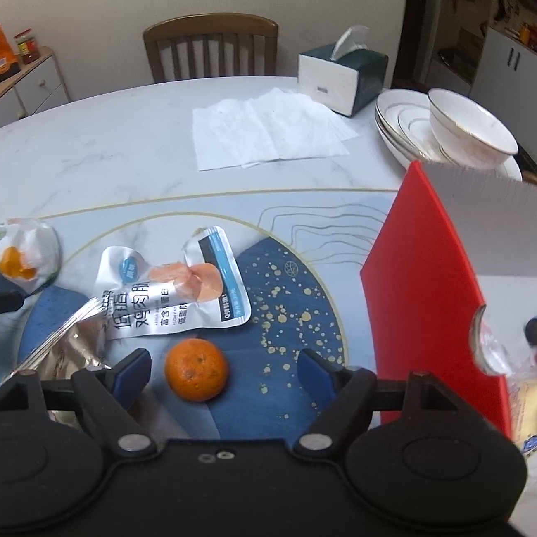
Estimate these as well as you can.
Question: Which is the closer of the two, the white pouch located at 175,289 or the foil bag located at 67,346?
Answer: the foil bag

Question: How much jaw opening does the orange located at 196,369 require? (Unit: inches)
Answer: 1.5 in

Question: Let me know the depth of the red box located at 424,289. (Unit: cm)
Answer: 12.8 cm

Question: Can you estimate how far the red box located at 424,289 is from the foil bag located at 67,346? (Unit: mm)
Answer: 192 mm

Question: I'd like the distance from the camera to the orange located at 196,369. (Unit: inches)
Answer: 6.4 in

